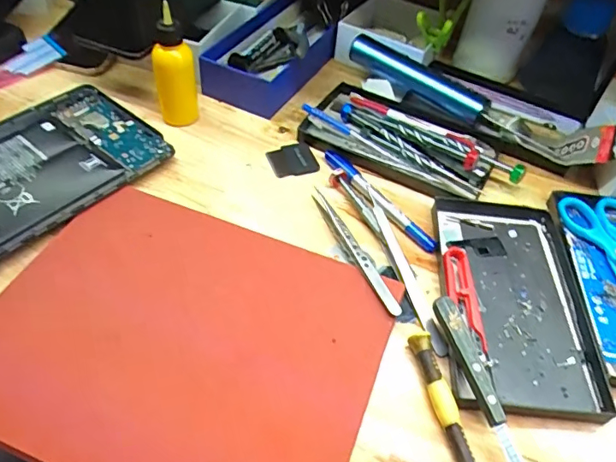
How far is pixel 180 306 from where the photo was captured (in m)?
0.326

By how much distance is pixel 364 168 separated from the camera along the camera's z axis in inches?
17.26

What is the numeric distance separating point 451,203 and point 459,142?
7.8 cm

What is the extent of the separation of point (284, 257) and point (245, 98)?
242 mm

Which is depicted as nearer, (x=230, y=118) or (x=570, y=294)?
(x=570, y=294)

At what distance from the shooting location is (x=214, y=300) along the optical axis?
1.099ft

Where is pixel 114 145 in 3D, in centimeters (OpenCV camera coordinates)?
(-16.3, -7.2, 41.6)

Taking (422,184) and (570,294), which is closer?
(570,294)

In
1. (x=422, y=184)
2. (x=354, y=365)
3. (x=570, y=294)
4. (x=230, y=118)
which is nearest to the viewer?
(x=354, y=365)

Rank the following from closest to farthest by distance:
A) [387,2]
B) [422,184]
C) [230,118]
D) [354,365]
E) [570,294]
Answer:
[354,365], [570,294], [422,184], [230,118], [387,2]

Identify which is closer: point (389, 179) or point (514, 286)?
point (514, 286)

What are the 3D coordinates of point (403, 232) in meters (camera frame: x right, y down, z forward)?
(0.075, 0.001, 0.389)

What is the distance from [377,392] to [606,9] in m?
0.401

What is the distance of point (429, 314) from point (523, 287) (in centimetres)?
7.6

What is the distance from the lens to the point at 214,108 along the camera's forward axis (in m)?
0.487

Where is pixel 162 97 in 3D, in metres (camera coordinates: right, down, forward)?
(-0.133, -0.122, 0.455)

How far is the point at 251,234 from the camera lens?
37.8 cm

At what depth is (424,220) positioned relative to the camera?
40.1 centimetres

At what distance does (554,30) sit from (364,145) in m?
0.230

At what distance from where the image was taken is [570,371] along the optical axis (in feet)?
1.074

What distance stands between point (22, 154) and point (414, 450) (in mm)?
363

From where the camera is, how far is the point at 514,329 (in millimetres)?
342

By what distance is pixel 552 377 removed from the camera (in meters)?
0.323
